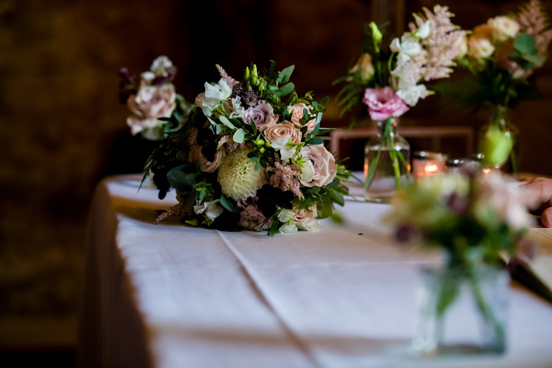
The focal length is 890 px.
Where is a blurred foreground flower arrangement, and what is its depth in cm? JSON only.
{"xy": [463, 247], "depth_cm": 85.2}
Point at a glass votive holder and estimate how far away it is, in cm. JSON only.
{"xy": [464, 166], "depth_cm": 133.4}
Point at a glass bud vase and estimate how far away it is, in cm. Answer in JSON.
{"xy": [462, 310], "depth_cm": 94.6}
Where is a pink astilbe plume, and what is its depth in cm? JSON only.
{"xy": [437, 43], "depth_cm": 151.5}
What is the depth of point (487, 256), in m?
0.862
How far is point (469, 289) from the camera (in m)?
0.863
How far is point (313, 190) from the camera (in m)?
1.312
